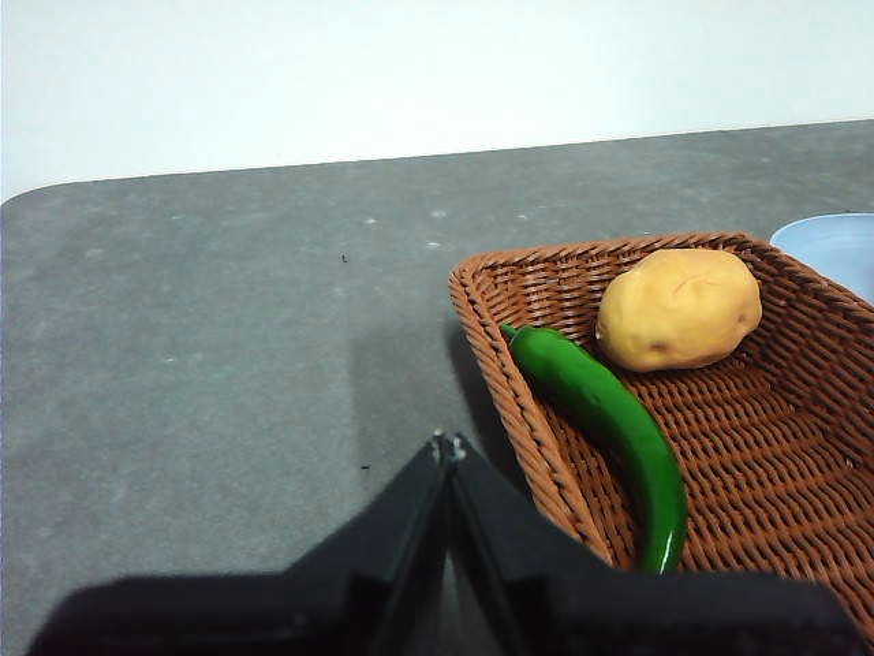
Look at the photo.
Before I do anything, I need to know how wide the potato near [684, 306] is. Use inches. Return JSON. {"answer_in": 3.3}
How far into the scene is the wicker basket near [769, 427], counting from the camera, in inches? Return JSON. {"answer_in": 12.0}
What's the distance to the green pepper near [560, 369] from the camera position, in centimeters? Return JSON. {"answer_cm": 30.2}
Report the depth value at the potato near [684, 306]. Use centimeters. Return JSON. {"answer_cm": 30.7}
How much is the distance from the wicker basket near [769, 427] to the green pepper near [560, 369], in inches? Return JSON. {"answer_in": 4.2}
